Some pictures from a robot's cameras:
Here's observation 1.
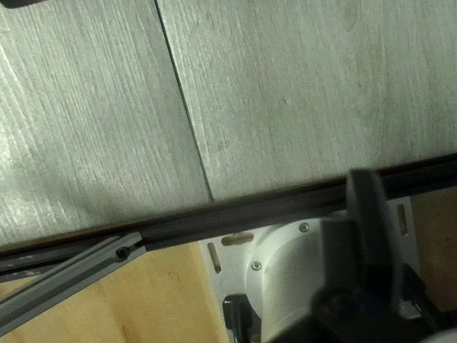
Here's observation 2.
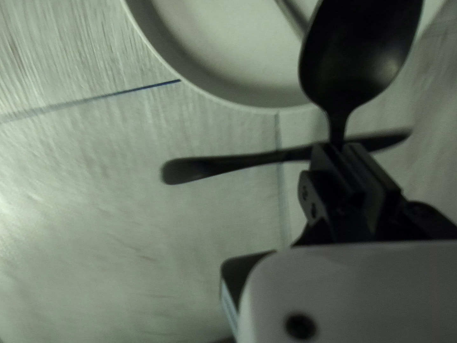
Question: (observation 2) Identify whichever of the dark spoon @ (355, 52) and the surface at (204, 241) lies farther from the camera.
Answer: The surface at (204, 241).

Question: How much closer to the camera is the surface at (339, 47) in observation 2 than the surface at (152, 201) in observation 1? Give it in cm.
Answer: 37.6 centimeters.

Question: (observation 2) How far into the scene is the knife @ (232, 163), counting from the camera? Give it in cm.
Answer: 30.2 centimeters.

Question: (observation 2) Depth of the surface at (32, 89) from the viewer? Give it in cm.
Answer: 22.7 centimeters.

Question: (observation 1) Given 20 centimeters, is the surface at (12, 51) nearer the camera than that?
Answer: No.

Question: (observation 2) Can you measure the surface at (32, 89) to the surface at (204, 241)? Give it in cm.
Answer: 20.1 centimeters.

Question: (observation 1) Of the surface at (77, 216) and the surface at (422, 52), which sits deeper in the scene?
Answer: The surface at (77, 216).

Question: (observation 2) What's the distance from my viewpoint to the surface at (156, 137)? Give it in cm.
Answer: 27.1 centimeters.

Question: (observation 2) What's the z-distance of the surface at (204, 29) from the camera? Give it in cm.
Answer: 23.9 centimeters.

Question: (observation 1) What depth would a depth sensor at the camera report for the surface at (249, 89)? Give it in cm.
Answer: 46.3 centimeters.

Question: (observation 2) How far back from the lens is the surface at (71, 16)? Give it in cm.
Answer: 21.5 centimeters.

